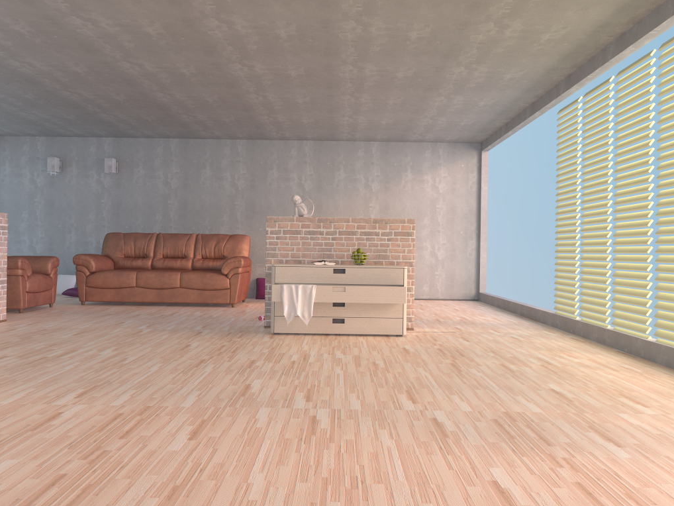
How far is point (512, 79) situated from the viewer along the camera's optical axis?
5837 mm

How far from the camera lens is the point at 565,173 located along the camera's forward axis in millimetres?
5766

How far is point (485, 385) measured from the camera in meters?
3.26

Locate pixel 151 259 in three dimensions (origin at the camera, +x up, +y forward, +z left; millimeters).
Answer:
(-96, 8119, 2567)

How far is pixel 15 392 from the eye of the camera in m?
2.95

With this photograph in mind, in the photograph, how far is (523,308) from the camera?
22.8 ft

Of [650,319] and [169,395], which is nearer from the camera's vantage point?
[169,395]

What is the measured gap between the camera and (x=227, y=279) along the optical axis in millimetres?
7462

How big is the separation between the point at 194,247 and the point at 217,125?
1730 mm

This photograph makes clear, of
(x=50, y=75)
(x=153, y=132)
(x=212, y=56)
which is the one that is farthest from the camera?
(x=153, y=132)

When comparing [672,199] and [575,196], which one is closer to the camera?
[672,199]

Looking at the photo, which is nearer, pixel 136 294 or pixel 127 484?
pixel 127 484

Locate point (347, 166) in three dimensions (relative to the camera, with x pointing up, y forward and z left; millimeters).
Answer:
(1355, 9204, -171)

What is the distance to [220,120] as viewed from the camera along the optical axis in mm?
7901

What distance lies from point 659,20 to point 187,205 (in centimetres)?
696

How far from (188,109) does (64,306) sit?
2878 millimetres

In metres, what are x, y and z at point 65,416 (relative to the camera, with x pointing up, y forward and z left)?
(-0.71, 2.53, 1.17)

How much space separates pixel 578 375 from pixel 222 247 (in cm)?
559

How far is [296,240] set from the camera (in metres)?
5.56

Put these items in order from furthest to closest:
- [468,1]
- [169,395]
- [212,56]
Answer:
[212,56], [468,1], [169,395]

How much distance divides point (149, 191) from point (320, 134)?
286 cm

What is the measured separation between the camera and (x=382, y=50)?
5.04 metres

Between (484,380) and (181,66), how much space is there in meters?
4.07
